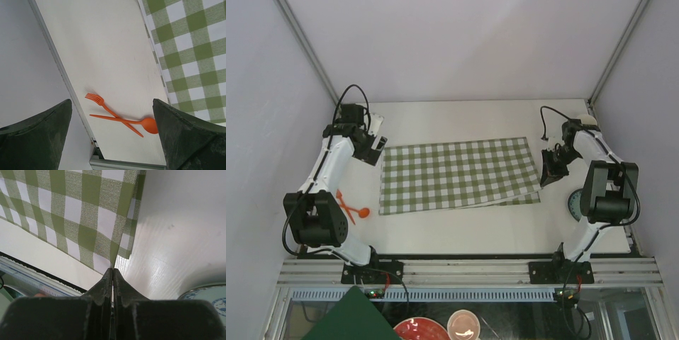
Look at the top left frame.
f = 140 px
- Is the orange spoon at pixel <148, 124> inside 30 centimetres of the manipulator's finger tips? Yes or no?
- Yes
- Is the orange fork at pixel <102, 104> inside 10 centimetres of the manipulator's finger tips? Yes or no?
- No
